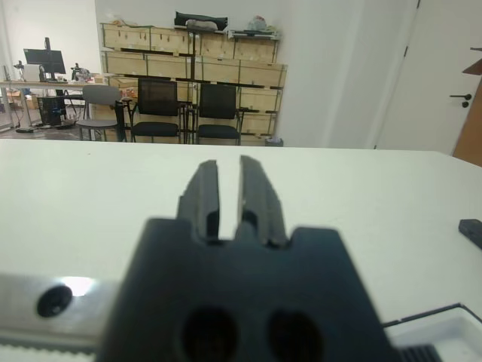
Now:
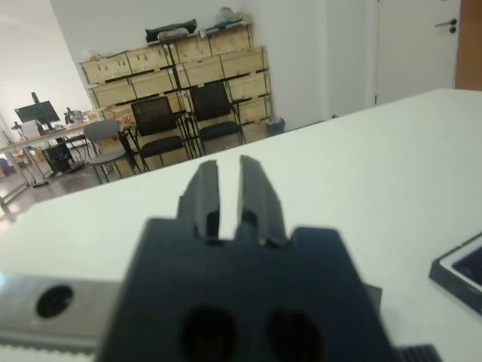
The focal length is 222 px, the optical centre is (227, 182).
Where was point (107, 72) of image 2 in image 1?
[126, 40]
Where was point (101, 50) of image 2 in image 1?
[126, 18]
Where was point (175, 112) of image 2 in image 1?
[180, 101]
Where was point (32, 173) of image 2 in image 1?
[19, 116]
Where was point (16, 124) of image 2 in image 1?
[20, 63]
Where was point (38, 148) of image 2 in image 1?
[35, 95]
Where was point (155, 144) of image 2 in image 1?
[150, 125]
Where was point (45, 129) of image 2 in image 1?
[47, 77]
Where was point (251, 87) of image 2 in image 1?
[261, 101]
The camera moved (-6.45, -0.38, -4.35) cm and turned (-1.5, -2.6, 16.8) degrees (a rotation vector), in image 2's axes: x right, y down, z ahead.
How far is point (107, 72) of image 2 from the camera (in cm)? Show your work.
Match in image 1: (126, 40)
Lens distortion: small
Corrected for the turn = (126, 40) rotated by (1.5, 2.6, -16.8) degrees = (99, 69)
Disparity in x = 99 - 107 = -8 px, too small to triangulate
Depth ≈ 253.6 cm
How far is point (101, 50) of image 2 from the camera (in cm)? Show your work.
Match in image 1: (126, 18)
Lens distortion: small
Corrected for the turn = (126, 18) rotated by (1.5, 2.6, -16.8) degrees = (93, 48)
Disparity in x = 93 - 101 = -8 px, too small to triangulate
Depth ≈ 251.8 cm
